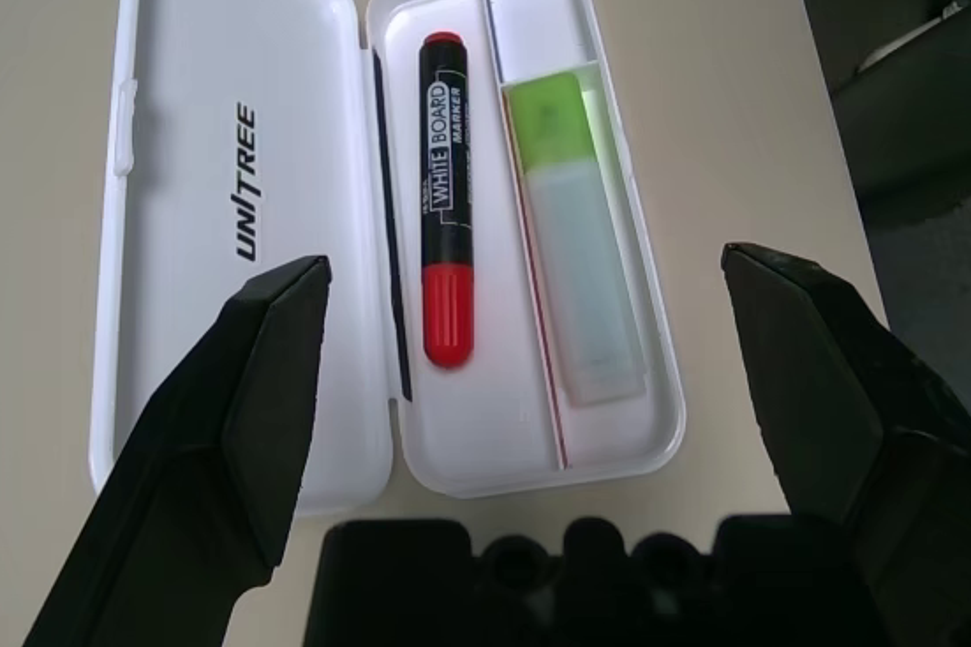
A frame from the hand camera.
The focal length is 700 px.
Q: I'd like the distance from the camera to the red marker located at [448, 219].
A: About 23.5 cm from the camera.
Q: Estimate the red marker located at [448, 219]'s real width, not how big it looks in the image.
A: Approximately 1.7 cm.
